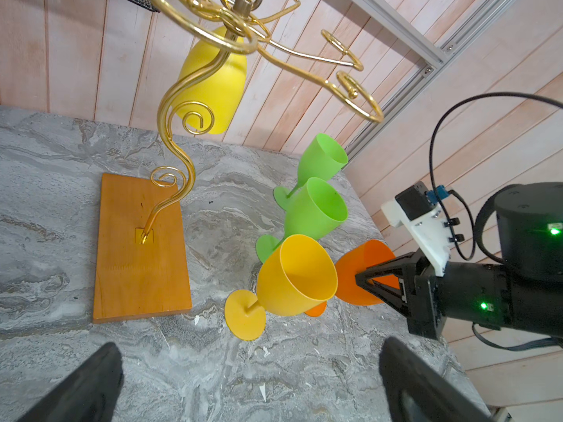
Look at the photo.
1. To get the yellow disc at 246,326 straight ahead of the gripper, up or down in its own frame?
down
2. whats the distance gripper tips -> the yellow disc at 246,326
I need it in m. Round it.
around 0.33 m
